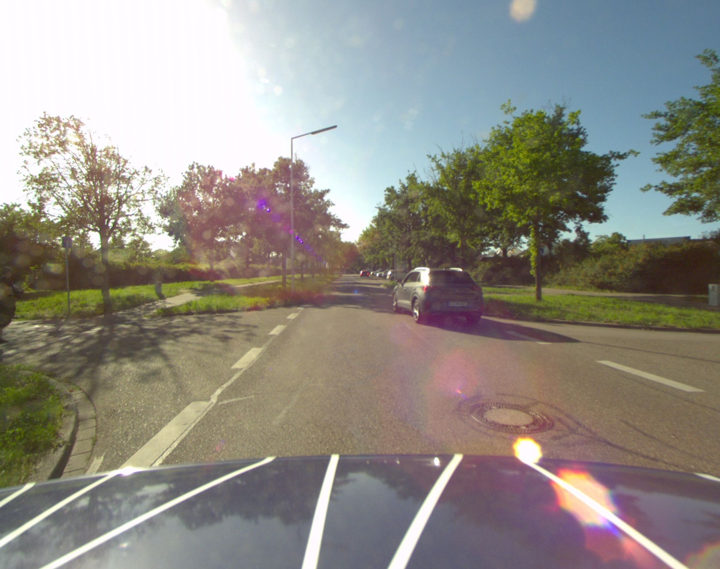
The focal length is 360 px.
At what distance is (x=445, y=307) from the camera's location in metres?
8.63

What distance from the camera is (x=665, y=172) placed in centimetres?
1804

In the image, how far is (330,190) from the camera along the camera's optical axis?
85.9 ft

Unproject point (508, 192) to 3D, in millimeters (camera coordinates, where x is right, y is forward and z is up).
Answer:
(5673, 14486, 3579)

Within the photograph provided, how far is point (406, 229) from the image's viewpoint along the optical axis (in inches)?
1576

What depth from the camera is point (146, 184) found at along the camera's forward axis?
756 inches

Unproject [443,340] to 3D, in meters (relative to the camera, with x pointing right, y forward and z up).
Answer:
(1.85, 8.51, -1.27)

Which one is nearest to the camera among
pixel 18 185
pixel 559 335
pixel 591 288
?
pixel 559 335

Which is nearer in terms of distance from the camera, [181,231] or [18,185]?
[18,185]

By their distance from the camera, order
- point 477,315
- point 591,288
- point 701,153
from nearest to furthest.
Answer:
1. point 477,315
2. point 701,153
3. point 591,288

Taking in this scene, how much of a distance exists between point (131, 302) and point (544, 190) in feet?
60.0

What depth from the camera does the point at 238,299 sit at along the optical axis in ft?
56.7

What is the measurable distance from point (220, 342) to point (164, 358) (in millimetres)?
1636

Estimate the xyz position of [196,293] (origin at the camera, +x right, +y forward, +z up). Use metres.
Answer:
(-9.93, 21.34, -0.57)

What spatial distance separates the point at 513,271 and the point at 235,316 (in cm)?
2737

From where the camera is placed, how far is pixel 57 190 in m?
15.4

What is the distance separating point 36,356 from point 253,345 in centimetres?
450

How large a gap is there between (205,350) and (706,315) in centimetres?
1521

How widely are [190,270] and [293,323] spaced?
111ft

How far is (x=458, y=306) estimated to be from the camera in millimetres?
8632

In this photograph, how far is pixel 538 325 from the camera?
11329 mm

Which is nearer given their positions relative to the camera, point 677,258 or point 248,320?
point 248,320

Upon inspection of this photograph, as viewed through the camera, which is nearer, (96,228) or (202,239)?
(96,228)
